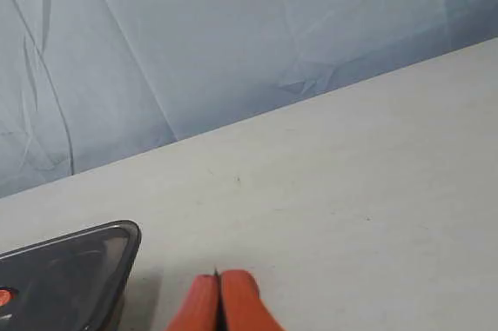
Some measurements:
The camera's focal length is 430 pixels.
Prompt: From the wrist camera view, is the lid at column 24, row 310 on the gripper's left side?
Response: yes

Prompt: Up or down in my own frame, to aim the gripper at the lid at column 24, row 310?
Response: down

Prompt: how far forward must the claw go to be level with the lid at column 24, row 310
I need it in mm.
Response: 194

